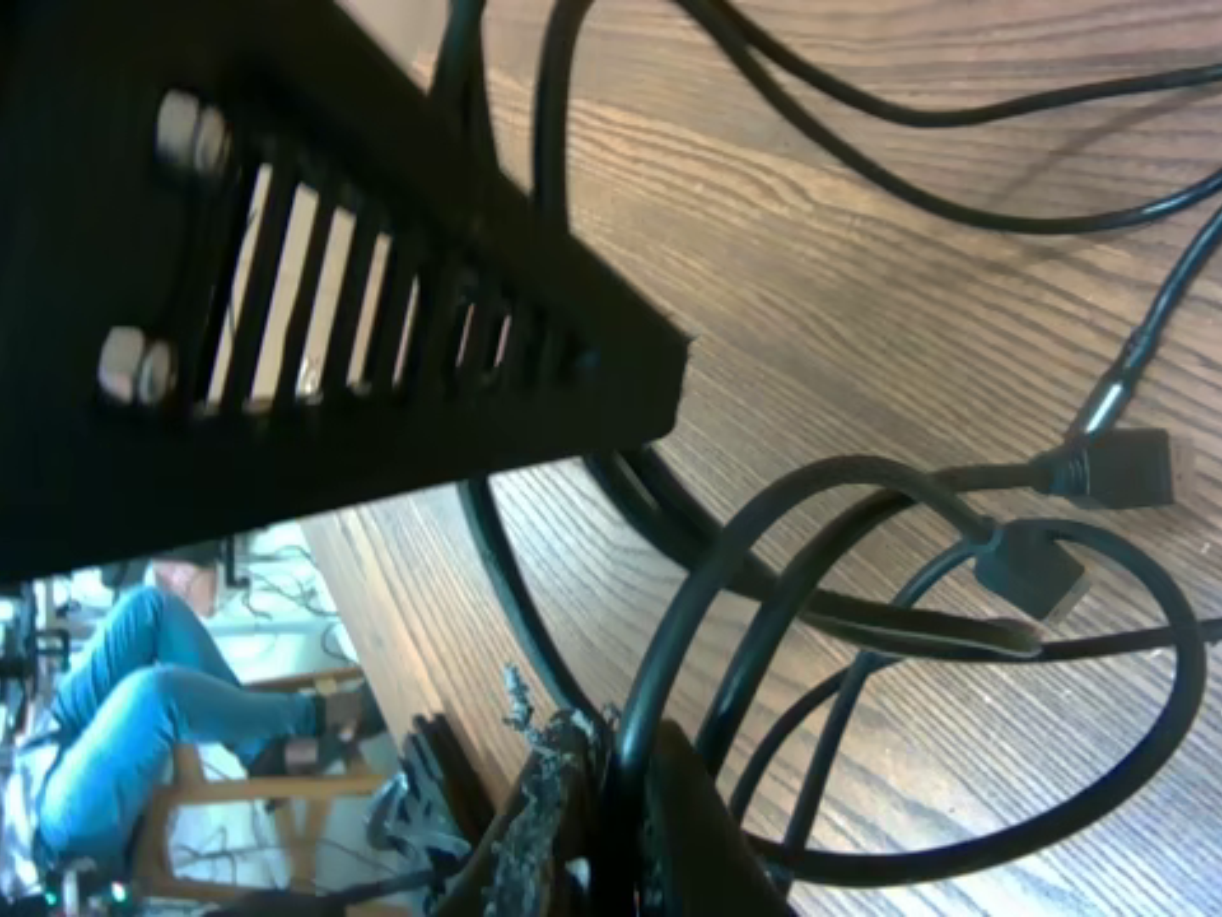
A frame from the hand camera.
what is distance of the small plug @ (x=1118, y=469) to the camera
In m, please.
About 0.218m.
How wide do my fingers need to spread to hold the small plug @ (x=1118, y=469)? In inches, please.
About 0.8in.
